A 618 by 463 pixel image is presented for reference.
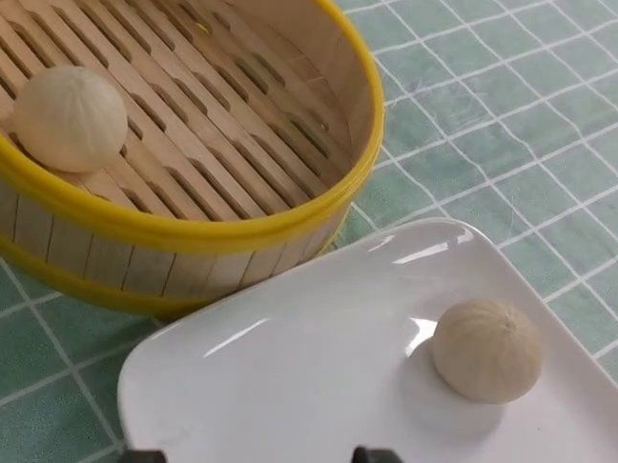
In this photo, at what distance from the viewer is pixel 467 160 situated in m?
0.55

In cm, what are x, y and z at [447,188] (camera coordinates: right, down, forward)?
(8.2, -2.6, 52.8)

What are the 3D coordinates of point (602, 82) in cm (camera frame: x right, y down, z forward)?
(20.9, -10.6, 65.2)

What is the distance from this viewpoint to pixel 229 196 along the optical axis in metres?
0.43

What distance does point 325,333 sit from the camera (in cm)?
42.3

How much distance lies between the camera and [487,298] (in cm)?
42.9

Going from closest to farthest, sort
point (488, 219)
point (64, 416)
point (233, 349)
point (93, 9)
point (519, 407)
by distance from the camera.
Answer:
1. point (64, 416)
2. point (233, 349)
3. point (519, 407)
4. point (93, 9)
5. point (488, 219)

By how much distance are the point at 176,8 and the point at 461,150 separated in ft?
0.64

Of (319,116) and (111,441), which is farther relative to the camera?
(319,116)

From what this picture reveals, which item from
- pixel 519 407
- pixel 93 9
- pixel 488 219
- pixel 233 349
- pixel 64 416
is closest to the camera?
pixel 64 416

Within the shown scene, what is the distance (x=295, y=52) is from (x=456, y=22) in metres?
0.18

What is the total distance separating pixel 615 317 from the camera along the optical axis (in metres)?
0.51

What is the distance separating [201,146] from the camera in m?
0.45

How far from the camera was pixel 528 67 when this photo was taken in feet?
2.08

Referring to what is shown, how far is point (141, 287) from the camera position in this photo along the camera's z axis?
38.5cm

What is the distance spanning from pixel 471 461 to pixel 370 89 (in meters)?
0.20

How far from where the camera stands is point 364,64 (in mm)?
475

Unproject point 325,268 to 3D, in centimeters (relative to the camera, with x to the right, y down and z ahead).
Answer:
(0.8, 1.8, 43.1)

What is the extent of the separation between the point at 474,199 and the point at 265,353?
190 millimetres

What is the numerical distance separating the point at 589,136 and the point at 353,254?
24.5 centimetres

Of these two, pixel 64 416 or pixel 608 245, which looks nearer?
pixel 64 416

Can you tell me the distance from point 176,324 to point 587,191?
12.22 inches

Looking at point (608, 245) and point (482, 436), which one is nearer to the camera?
point (482, 436)
